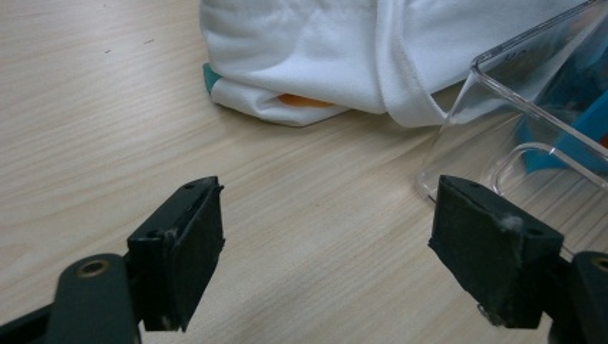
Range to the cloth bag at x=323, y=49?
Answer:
Around 7.6 inches.
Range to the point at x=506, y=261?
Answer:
Around 2.7 inches.
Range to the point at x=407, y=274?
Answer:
Around 6.0 inches.
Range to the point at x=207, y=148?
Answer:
Around 7.7 inches.
